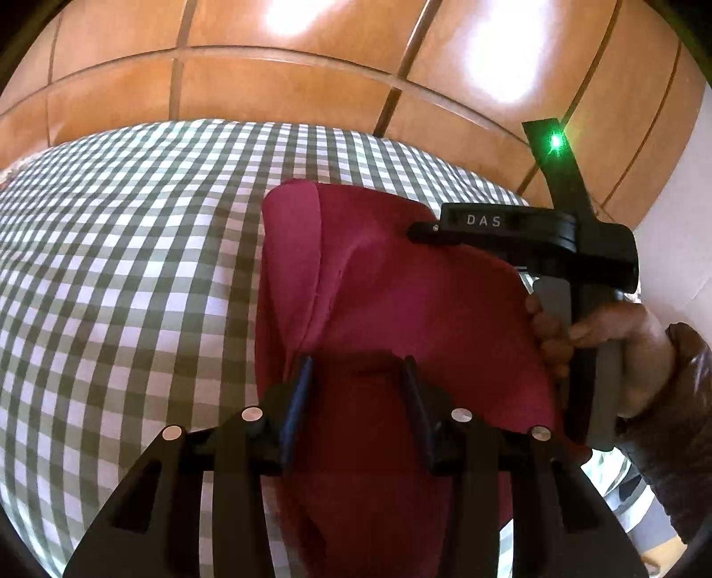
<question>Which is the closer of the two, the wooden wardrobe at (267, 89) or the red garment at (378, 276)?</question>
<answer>The red garment is in front.</answer>
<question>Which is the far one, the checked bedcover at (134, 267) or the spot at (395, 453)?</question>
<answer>Farther: the checked bedcover at (134, 267)</answer>
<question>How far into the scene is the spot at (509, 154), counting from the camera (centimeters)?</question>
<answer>50.3 cm, roughly.</answer>
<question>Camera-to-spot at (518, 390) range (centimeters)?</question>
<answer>12.0 cm from the camera.</answer>
